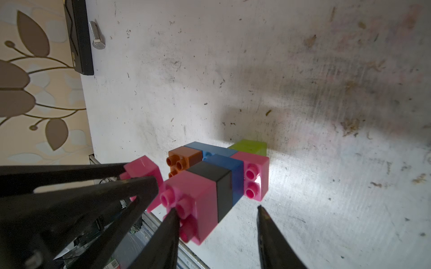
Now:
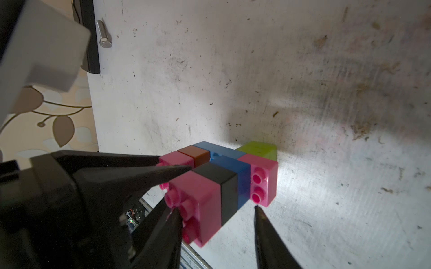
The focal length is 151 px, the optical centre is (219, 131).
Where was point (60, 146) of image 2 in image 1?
[54, 149]
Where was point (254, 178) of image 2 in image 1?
[248, 174]
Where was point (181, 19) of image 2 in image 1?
[174, 19]
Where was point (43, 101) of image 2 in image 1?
[35, 103]
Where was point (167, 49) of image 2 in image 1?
[161, 50]
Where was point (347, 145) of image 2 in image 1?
[338, 141]
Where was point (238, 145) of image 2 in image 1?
[232, 144]
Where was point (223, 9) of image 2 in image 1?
[216, 10]
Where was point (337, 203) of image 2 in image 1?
[329, 198]
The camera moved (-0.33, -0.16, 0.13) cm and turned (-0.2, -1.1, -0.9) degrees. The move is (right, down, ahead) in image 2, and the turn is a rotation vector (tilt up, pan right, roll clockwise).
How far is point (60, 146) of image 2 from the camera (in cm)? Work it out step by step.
Same point in image 1: (54, 149)
Lens distortion: small
Without the rotation = (54, 149) rotated by (0.2, 1.1, 0.9) degrees = (60, 146)
Shift in x = 60 - 60 = 0 px, too small to triangulate
Depth ~ 56.6 cm
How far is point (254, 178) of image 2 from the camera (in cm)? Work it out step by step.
Same point in image 1: (248, 174)
Lens distortion: small
Without the rotation = (248, 174) rotated by (0.2, 1.1, 0.9) degrees = (250, 174)
Shift in x = 250 - 254 = -4 px, too small to triangulate
Depth ~ 12.7 cm
